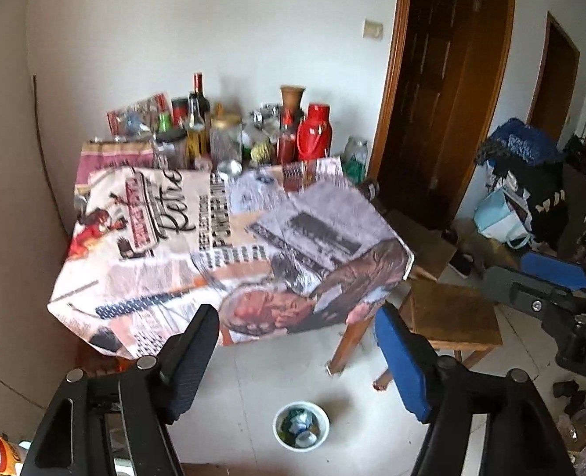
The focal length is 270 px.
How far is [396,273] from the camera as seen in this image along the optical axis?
1.806ft

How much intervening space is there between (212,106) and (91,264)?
2.432ft

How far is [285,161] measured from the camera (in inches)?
32.98

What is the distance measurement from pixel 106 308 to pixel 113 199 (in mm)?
319

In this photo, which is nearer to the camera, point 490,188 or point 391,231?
point 391,231

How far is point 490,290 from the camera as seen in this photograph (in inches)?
4.48

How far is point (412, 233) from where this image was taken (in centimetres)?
104.9

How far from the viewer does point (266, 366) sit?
41.16 inches

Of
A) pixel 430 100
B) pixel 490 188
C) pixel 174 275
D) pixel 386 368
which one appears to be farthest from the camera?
pixel 430 100

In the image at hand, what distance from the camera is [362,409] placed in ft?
2.985

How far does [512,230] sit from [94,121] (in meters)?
2.046

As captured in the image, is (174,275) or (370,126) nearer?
(174,275)

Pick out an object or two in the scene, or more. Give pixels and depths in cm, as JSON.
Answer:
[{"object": "table", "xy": [218, 238], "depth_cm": 55.1}, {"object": "small white trash bin", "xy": [302, 429], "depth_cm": 77.6}]

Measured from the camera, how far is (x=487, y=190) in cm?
139.6

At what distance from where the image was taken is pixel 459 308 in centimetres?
77.6

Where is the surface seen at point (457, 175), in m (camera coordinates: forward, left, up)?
(1.608, -1.148, 0.442)

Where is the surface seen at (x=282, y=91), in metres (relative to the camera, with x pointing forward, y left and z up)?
(0.770, 0.034, 0.464)

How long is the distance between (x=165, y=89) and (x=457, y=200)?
74.04 inches
